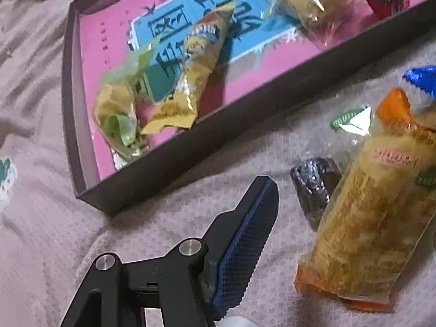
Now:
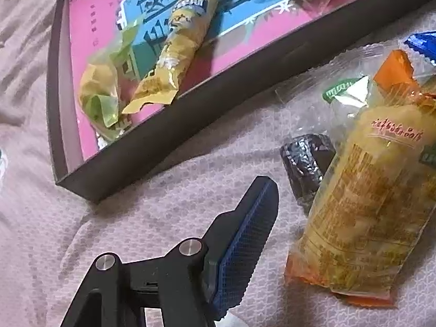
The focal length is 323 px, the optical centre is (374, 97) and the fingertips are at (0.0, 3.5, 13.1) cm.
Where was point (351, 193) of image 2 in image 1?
[356, 210]
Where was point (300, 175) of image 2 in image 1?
[309, 194]
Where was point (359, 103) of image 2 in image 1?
[362, 131]
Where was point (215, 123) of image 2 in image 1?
[228, 145]
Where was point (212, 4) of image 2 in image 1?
[223, 32]
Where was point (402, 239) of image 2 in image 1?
[400, 250]
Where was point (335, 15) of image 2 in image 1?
[339, 48]
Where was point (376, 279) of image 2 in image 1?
[377, 285]
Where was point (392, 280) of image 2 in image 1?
[391, 286]
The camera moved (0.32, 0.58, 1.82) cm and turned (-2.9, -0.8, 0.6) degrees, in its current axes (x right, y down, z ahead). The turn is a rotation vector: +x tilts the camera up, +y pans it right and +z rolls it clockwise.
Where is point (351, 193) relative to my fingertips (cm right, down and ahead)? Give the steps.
Same point in image 1: (356, 210)
Lens distortion: small
Without the rotation = (356, 210) rotated by (2.9, 0.8, -0.6) degrees = (362, 192)
Parallax in x = 362 - 351 = 11 px
Pixels from centre = 362 - 374 = -12 px
Depth = (focal length * move right - pixels from centre * move ahead) / parallax = (323 * 0.32 - (-12) * 1.82) / 11 = (103.36 - (-21.84)) / 11 = 125.2 / 11 = 11.4 cm
Right of the camera = (x - centre x) * depth / focal length = (351 - 374) * 11.4 / 323 = -0.8 cm
Down from the camera = (y - centre y) * depth / focal length = (193 - 97) * 11.4 / 323 = 3.4 cm
Offset = (right, down, depth) - fingertips = (-0.8, 3.4, 11.4) - (0.0, 3.5, 13.1) = (-0.8, -0.1, -1.7) cm
Would closing now pinch that exact spot? yes
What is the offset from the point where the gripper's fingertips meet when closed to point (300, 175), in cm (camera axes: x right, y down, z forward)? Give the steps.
Same point in image 1: (309, 194)
Lens distortion: small
Without the rotation = (309, 194) rotated by (2.9, 0.8, -0.6) degrees = (315, 177)
Parallax in x = 315 - 300 = 15 px
Pixels from centre = 315 - 374 = -59 px
Depth = (focal length * move right - pixels from centre * move ahead) / parallax = (323 * 0.32 - (-59) * 1.82) / 15 = (103.36 - (-107.38)) / 15 = 210.74 / 15 = 14.0 cm
Right of the camera ≈ -3.3 cm
Down from the camera ≈ 3.5 cm
Offset = (right, down, depth) - fingertips = (-3.3, 3.5, 14.0) - (0.0, 3.5, 13.1) = (-3.3, 0.0, 0.9) cm
Would closing now pinch that exact spot? maybe
